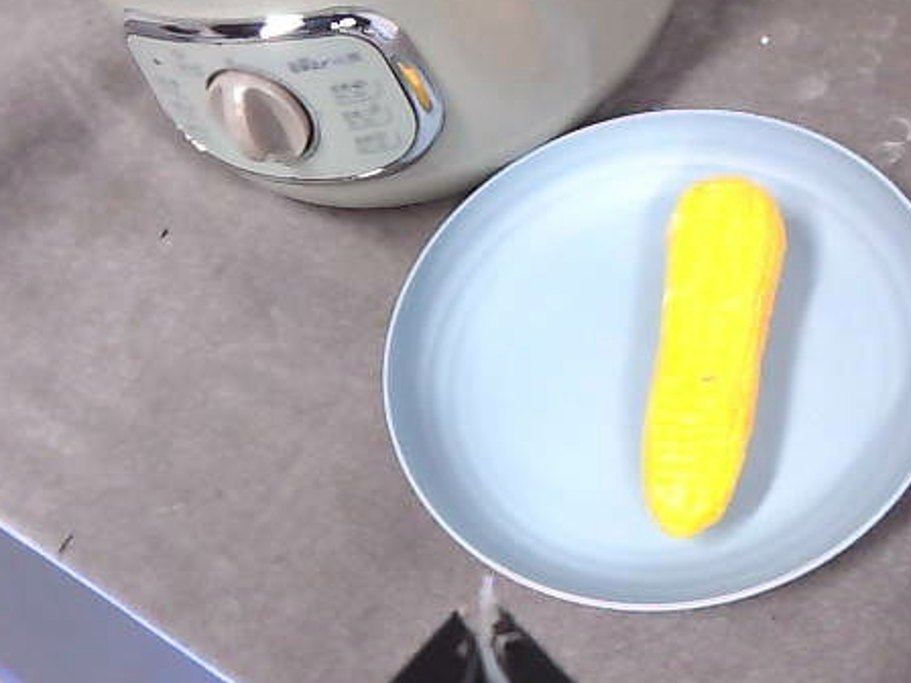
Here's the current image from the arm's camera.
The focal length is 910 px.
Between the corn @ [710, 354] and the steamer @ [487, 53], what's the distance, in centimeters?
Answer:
13.4 centimeters
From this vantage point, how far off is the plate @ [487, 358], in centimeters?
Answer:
36.3 centimeters
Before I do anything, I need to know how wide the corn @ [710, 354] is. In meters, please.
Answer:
0.034 meters
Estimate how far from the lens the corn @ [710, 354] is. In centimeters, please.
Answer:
30.1 centimeters
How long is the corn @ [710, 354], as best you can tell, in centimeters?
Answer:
12.9 centimeters
